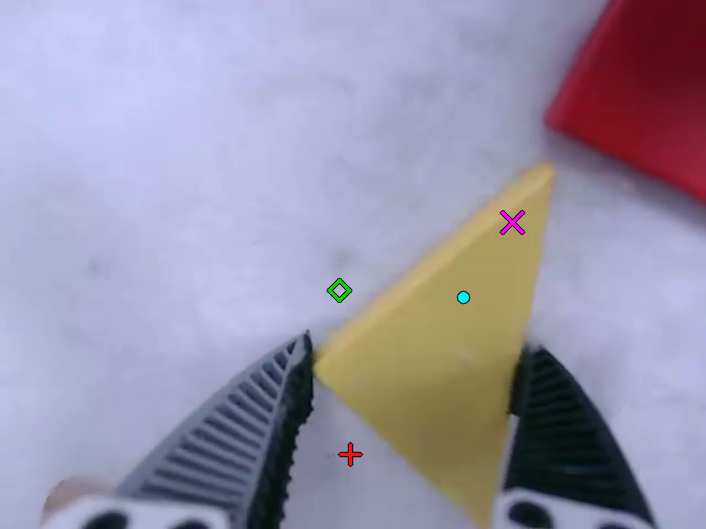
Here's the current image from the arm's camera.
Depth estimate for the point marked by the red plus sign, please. ~12.8 centimetres.
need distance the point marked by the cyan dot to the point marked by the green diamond ~2.8 centimetres.
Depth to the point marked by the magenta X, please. ~10.3 centimetres.
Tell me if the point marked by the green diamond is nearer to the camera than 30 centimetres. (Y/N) Y.
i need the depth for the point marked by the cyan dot ~10.8 centimetres.
